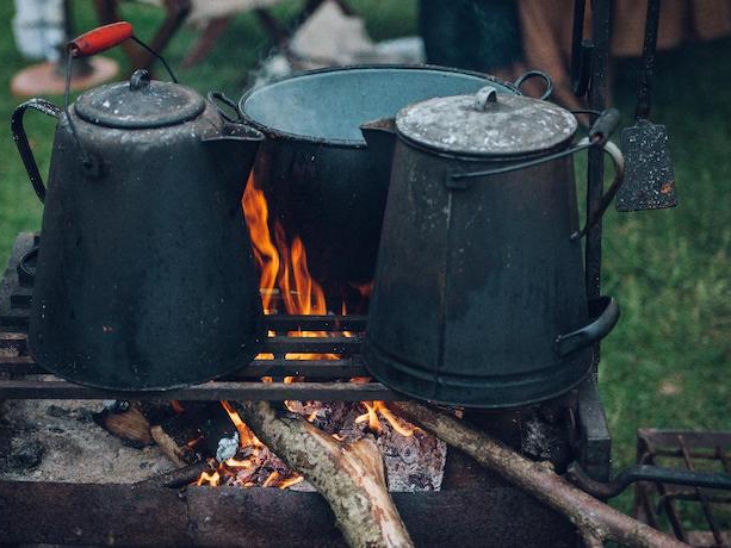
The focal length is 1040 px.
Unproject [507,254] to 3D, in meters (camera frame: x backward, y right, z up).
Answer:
(-1.82, 0.25, 0.03)

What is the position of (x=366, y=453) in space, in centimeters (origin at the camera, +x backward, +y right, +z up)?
(-208, 0, -36)

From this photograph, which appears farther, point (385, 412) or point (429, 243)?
point (385, 412)

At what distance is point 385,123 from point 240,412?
67 centimetres

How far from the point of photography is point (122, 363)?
6.31 ft

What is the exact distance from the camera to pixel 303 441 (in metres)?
2.06

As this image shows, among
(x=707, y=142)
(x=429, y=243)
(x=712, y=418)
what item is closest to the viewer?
(x=429, y=243)

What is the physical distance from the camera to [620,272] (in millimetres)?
4030

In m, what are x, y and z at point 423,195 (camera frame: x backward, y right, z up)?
(-1.83, 0.10, 0.14)

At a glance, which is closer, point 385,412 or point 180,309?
point 180,309

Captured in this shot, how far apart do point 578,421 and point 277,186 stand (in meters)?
0.79

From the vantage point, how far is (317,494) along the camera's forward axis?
204cm

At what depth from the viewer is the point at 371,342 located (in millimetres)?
2030

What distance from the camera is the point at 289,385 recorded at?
202 cm

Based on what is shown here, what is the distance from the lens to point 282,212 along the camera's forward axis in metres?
2.21

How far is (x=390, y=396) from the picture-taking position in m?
2.00

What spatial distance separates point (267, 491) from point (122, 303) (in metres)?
0.48

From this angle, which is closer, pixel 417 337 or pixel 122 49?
pixel 417 337

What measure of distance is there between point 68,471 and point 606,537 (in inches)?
42.9

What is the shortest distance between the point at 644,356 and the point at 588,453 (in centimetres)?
170

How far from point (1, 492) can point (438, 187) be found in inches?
41.5

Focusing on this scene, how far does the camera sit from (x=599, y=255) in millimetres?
2191

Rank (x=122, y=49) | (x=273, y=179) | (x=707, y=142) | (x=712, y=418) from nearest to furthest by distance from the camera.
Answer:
(x=273, y=179), (x=712, y=418), (x=707, y=142), (x=122, y=49)
